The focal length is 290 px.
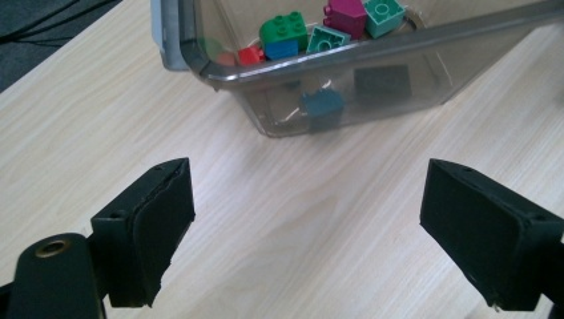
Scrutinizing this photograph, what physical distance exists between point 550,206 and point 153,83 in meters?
0.390

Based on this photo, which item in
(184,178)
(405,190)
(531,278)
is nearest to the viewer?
(531,278)

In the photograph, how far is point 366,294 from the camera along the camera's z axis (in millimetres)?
228

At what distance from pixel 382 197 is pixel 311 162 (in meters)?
0.069

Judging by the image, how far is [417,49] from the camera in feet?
0.493

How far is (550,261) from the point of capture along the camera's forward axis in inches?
2.45

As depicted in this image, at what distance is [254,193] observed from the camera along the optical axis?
26.4 cm

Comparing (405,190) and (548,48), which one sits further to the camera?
(548,48)

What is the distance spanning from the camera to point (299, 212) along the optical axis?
0.255 meters

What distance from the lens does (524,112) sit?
26.3cm

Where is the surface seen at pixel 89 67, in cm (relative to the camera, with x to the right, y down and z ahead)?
(-22.5, -10.9, 33.6)

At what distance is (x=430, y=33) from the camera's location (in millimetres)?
150

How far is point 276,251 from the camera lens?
0.806 feet

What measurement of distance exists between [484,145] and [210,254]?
0.262 meters

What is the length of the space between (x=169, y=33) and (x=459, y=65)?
0.192 metres

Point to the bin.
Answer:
(333, 73)

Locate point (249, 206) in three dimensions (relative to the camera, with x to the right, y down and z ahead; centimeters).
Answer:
(-2.9, 4.2, 26.1)

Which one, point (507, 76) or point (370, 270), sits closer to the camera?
point (370, 270)
